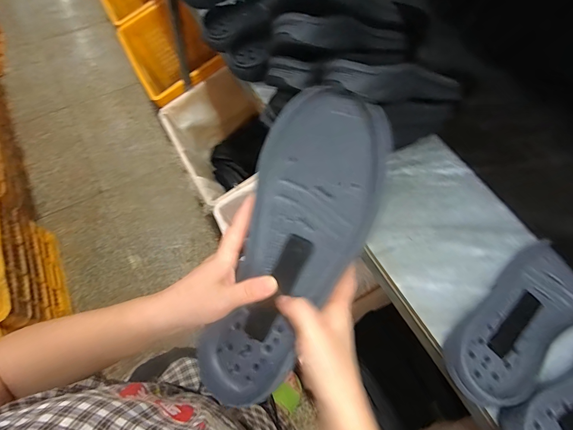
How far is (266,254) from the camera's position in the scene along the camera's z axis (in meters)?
0.320

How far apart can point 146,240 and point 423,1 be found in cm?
134.8

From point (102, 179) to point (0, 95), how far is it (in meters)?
0.812

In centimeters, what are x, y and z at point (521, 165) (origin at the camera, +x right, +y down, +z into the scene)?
(40.7, -8.6, 61.9)

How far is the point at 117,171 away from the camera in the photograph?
5.154 ft

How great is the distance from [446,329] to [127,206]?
4.703 ft

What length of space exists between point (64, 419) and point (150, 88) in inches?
67.63

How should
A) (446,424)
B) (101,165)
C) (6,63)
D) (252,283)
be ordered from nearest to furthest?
(252,283), (446,424), (101,165), (6,63)

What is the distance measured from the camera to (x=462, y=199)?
58.0 centimetres

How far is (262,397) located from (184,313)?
0.108 m

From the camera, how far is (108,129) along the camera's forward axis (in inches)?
65.51

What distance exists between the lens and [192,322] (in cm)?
29.6

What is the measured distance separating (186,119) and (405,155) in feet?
3.006

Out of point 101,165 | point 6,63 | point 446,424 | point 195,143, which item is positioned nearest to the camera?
point 446,424

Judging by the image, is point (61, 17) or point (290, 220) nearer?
point (290, 220)

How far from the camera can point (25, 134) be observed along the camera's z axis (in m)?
1.589

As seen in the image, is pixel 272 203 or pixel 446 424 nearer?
pixel 272 203

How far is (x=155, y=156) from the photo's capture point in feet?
5.325

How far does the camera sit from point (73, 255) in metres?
1.348

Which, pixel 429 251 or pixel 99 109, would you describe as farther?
pixel 99 109

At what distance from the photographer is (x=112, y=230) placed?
56.18 inches

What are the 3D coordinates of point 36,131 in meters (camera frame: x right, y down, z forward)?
(-1.367, -0.452, 1.598)

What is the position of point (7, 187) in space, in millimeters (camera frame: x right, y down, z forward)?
(-1169, -116, 1211)
